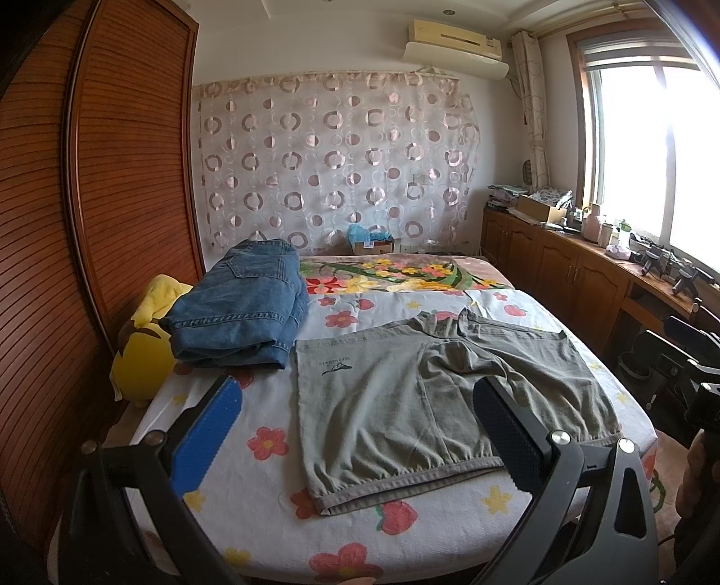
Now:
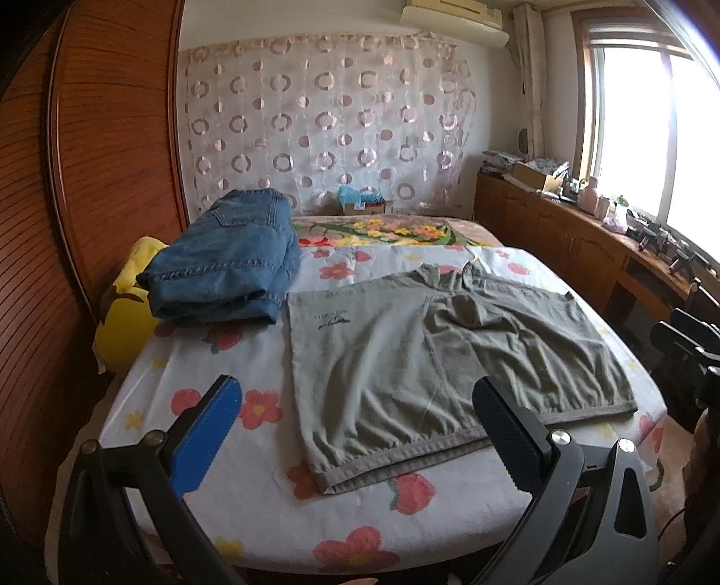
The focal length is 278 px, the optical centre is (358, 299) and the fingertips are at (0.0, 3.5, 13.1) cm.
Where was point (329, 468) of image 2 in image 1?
[326, 493]
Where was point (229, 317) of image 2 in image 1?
[243, 362]
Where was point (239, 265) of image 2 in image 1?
[252, 317]
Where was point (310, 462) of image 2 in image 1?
[310, 489]
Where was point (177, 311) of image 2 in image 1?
[196, 355]
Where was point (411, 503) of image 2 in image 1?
[395, 525]
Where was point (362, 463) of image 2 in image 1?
[355, 491]
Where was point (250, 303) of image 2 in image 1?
[262, 351]
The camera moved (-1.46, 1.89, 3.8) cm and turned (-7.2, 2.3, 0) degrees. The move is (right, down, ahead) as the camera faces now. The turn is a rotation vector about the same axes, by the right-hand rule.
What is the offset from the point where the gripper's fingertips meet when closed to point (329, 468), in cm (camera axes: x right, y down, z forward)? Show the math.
Match in image 1: (326, 493)
Lens distortion: too large to triangulate
Depth ≈ 17.1 cm
Right of the camera ≈ -2.0 cm
Down from the camera ≈ 12.1 cm
Offset = (right, down, depth) - fingertips = (-2.0, 12.1, 17.1) - (0.0, 3.5, 13.1) = (-2.0, 8.6, 4.0) cm
Would closing now pinch that exact spot? no
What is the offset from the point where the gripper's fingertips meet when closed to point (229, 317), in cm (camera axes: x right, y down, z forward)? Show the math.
Match in image 1: (243, 362)
Lens distortion: too large to triangulate
Depth ≈ 28.5 cm
Right of the camera ≈ -14.4 cm
Down from the camera ≈ 2.0 cm
Offset = (right, down, depth) - fingertips = (-14.4, 2.0, 28.5) - (0.0, 3.5, 13.1) = (-14.4, -1.5, 15.4) cm
Would closing now pinch that exact spot? no
